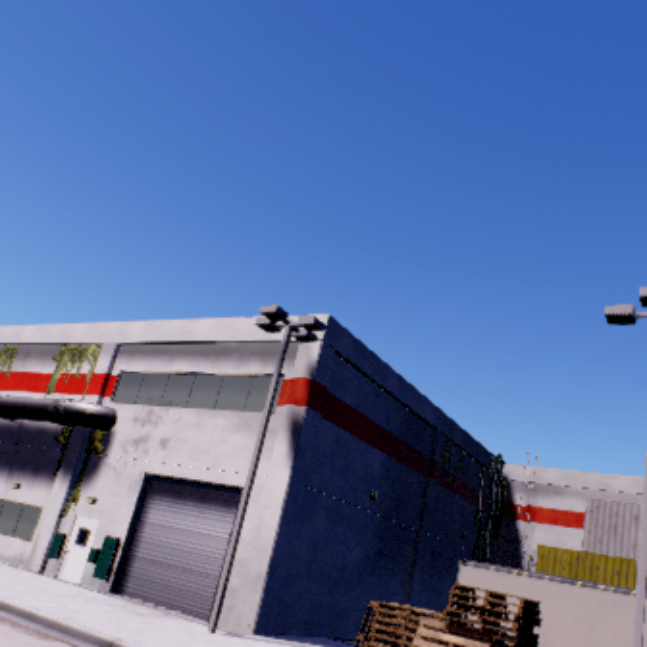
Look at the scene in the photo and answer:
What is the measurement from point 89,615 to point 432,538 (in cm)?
1830

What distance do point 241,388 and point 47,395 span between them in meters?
11.6

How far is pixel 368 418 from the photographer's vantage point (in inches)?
978

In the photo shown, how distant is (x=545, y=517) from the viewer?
35798mm

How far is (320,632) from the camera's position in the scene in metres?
21.6

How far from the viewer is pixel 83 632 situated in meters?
13.7

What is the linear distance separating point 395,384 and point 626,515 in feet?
40.0

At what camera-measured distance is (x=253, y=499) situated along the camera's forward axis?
68.0 ft

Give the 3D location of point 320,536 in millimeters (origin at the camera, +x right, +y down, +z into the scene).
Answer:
(-64, 7921, 21764)

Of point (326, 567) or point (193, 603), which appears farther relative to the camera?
point (326, 567)

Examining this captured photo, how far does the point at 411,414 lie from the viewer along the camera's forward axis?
28.0 metres

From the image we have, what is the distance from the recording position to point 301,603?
20.7m

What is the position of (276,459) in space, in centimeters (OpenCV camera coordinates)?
(-155, 479, 2071)

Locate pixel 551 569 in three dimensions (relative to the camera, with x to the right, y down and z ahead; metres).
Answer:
(9.81, 10.69, 24.78)

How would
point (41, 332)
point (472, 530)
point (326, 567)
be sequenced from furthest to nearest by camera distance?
1. point (472, 530)
2. point (41, 332)
3. point (326, 567)

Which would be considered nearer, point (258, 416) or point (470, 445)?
point (258, 416)

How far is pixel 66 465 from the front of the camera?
26.4 meters

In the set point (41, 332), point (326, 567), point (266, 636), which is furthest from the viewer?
point (41, 332)

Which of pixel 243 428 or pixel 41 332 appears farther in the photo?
pixel 41 332

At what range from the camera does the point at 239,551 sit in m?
20.1

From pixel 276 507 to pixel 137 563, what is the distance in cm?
671

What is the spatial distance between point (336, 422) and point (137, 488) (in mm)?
8191

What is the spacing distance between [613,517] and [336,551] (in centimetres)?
1338
